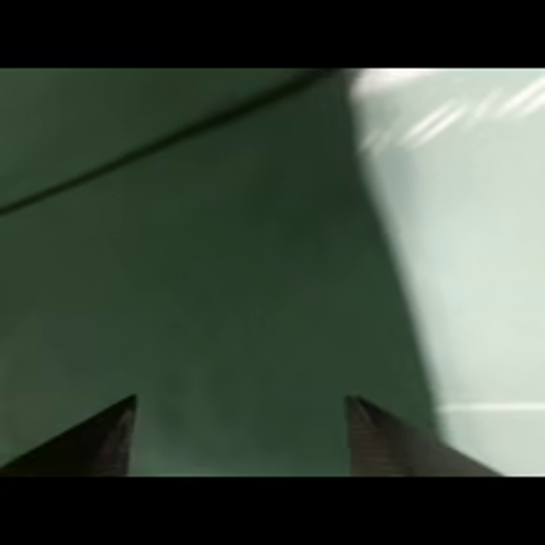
Query: Would point (x=96, y=276) be more than 13 centimeters from the camera in this shot? Write 1 for yes and 0 for no.
Result: 1
Query: Looking at this photo, what's the depth of point (x=200, y=203)? Roughly is fine. Tell me briefly.
Result: 28 centimeters.
Query: How far from the camera would you say point (x=395, y=244) is? Roughly is fine. Tell me briefly.
Result: Approximately 23 centimeters.
